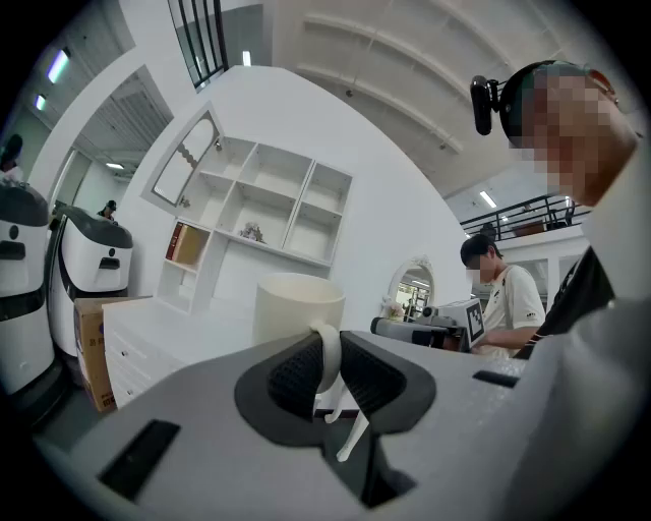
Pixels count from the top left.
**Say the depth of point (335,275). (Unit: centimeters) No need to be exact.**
110 centimetres

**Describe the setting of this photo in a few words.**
A white-walled indoor workspace with robots

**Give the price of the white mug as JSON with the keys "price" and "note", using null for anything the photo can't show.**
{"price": null, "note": "The photo doesn't show what the mug cost."}

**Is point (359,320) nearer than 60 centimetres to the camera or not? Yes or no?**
no

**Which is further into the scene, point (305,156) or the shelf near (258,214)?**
the shelf near (258,214)

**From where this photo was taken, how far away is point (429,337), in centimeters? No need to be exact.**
16 centimetres

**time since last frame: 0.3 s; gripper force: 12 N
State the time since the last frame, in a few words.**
0.3 s

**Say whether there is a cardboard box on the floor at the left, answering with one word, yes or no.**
Yes

